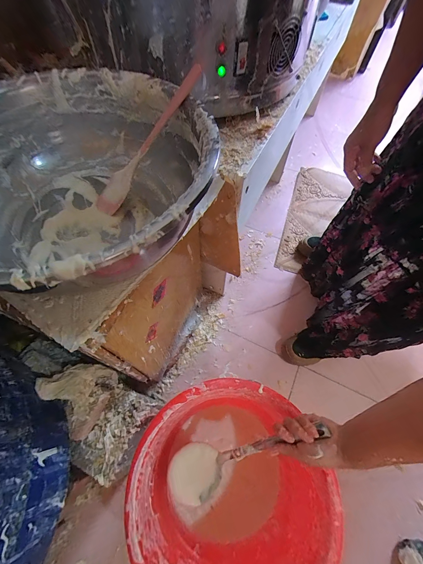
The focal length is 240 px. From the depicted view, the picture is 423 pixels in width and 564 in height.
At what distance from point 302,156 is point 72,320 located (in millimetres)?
1465

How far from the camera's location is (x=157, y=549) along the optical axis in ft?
1.408

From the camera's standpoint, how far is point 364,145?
463 mm

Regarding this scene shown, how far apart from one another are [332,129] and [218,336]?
144.3 cm

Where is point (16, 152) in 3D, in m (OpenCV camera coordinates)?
(-0.320, -0.212, 0.396)

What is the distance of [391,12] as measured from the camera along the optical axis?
1546mm

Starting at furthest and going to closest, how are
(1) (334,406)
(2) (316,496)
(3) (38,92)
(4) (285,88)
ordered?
(1) (334,406) → (4) (285,88) → (2) (316,496) → (3) (38,92)

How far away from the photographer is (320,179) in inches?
50.69

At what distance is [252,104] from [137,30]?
24.0 centimetres

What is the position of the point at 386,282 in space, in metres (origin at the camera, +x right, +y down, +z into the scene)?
(0.408, 0.002, 0.564)

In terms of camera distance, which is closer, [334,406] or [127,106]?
[127,106]

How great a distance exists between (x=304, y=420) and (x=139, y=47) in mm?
730

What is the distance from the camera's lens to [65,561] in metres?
0.589

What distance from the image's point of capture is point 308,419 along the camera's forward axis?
0.430 meters

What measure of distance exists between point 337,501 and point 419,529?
49.9 centimetres

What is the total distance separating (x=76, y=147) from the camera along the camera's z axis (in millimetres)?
442

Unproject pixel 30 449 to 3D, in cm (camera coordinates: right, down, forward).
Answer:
(-29.1, 27.0, 38.9)

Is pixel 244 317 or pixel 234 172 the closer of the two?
pixel 234 172

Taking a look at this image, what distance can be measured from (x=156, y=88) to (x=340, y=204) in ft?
3.559

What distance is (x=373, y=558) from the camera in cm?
63.5

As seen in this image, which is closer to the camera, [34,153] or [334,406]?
[34,153]

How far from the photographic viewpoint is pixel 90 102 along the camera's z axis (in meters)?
0.407

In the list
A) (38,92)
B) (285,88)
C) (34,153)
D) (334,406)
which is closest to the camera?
(38,92)
